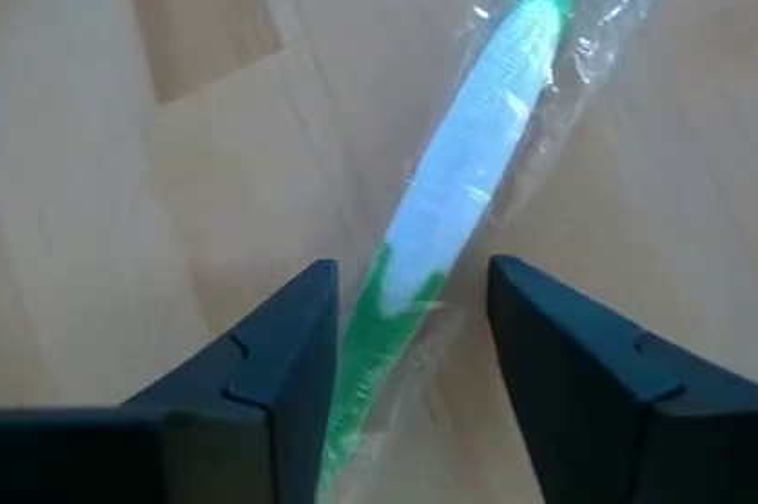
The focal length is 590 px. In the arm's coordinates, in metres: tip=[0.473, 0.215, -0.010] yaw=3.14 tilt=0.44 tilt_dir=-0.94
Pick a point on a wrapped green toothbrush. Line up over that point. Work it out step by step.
Wrapped green toothbrush: pixel (457, 222)
Going straight down, the gripper lands at: (426, 275)
Offset right in the image ≈ 0.008 m
Offset up in the image ≈ 0.012 m
Image right, in the arm's axes = (cos(yaw), sin(yaw)) = (cos(3.14), sin(3.14)) = (-1.000, 0.002)
Image up, in the arm's axes = (-sin(yaw), cos(yaw)) = (-0.002, -1.000)
Move = offset right × image right + offset up × image up = 0.008 × (-1.000, 0.002) + 0.012 × (-0.002, -1.000) = (-0.008, -0.012) m
New position = tip + move = (0.473, 0.215) + (-0.008, -0.012) = (0.465, 0.203) m
Length of the move = √((-0.008)² + (-0.012)²) = 0.014 m
Already lined up (within 0.02 m)? 0.014 < 0.02, so yes
